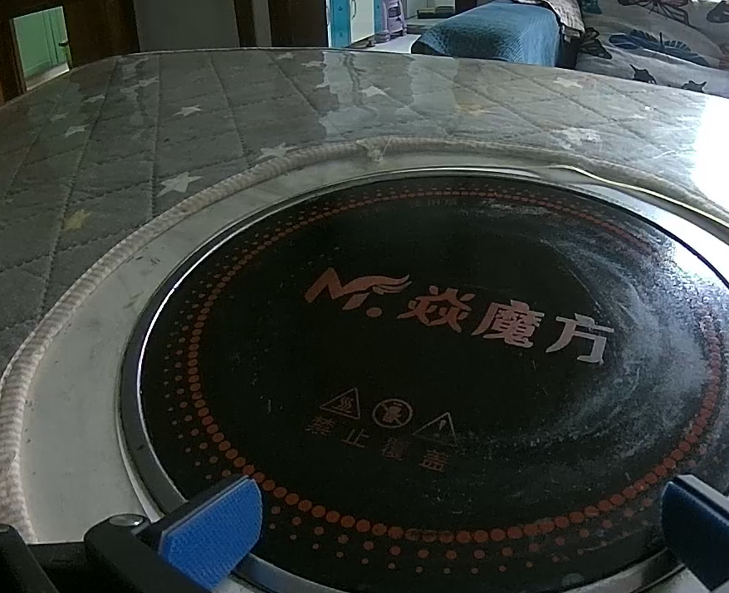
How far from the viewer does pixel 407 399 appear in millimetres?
183

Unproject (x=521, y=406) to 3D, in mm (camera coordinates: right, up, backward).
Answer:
(46, -33, -177)

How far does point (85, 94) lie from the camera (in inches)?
21.46

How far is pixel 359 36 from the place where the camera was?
10.647 ft

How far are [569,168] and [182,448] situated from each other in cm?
23.9

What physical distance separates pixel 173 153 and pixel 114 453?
0.240m

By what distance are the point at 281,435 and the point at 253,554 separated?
0.132ft

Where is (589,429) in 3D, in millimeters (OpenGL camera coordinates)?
(64, -38, -165)

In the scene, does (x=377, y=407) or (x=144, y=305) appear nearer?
(x=377, y=407)

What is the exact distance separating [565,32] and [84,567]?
5.330 ft

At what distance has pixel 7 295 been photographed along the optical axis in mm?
254

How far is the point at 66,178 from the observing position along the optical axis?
359 mm

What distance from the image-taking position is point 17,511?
155 millimetres

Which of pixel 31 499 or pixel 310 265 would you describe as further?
pixel 310 265

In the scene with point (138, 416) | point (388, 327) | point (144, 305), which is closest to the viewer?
point (138, 416)

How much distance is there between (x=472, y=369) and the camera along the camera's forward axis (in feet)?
0.628

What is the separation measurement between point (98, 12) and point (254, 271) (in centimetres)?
191.3

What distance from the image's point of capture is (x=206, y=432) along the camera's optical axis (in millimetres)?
180

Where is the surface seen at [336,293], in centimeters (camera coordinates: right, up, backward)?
(-1.1, 0.1, -23.2)

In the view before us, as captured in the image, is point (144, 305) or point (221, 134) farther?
point (221, 134)

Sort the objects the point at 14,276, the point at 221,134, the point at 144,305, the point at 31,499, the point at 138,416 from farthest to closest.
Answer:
1. the point at 221,134
2. the point at 14,276
3. the point at 144,305
4. the point at 138,416
5. the point at 31,499

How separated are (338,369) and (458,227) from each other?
98 millimetres

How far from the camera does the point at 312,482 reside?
16.2cm
